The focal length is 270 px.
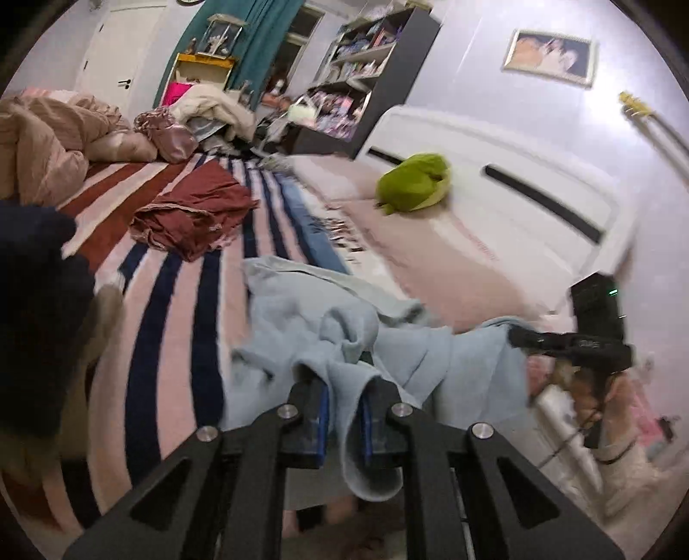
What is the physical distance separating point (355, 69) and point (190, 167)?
5.759ft

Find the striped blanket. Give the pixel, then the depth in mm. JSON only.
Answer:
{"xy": [181, 280], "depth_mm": 338}

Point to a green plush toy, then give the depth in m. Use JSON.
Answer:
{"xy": [414, 181], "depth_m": 0.818}

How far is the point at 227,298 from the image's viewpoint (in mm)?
352

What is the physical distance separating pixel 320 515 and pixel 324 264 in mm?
469

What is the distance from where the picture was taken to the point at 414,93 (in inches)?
54.06

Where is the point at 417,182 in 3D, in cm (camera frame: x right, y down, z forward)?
(25.6, -37.1, 81.6)

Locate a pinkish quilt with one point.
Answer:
(48, 142)

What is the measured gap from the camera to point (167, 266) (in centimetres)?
35.0

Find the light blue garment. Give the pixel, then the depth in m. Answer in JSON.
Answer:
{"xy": [388, 345], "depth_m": 0.180}

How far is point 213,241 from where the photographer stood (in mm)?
443

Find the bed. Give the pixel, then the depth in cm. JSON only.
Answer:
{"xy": [431, 246], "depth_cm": 70.3}

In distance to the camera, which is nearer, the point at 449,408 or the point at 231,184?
the point at 449,408

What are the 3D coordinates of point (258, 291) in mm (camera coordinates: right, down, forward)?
(-122, 0, 376)

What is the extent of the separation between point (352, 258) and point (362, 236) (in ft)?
0.61

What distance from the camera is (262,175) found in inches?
41.69

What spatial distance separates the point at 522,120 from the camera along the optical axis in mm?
782

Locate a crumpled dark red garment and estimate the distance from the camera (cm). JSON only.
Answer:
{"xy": [194, 216], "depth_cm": 40.2}

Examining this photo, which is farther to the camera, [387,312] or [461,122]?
[461,122]

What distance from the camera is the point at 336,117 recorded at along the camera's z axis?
189.9cm

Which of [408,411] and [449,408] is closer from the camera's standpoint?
[408,411]

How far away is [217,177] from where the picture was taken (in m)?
0.52

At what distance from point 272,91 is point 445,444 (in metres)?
3.36
